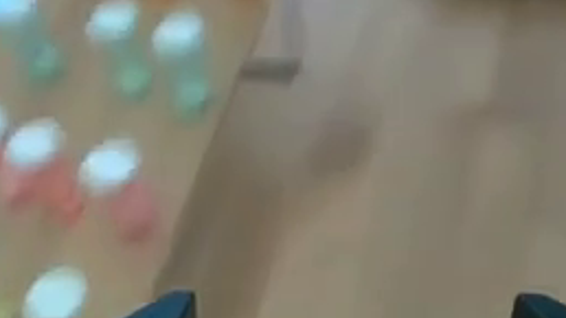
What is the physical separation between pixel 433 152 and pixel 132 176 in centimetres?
31.7

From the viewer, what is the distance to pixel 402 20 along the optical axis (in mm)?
723

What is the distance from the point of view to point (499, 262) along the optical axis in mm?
547

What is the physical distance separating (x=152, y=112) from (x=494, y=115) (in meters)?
0.321

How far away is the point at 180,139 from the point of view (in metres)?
0.460

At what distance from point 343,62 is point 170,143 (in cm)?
28.0

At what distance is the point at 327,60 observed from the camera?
2.284ft

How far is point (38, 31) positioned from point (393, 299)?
1.050ft

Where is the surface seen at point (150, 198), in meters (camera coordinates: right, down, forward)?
(-0.079, 0.024, 0.422)

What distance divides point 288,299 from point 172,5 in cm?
23.9

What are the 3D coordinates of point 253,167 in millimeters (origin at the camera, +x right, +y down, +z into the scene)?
(-26, 9, 623)

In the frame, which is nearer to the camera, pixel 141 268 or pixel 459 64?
pixel 141 268

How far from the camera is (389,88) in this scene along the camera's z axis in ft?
2.191

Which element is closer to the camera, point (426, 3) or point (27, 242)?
point (27, 242)

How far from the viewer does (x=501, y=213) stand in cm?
57.4

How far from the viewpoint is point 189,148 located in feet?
1.495

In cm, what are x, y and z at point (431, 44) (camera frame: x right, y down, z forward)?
(14.3, -10.9, 69.9)

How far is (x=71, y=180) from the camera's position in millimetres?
437

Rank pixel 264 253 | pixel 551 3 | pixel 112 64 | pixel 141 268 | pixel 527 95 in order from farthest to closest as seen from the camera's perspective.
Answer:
pixel 551 3
pixel 527 95
pixel 264 253
pixel 112 64
pixel 141 268

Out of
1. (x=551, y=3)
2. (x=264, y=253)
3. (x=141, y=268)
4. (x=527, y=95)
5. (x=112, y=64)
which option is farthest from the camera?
(x=551, y=3)

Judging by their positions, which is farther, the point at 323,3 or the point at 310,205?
the point at 323,3

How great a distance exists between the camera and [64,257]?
0.407 m

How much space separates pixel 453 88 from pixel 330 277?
22.6 cm
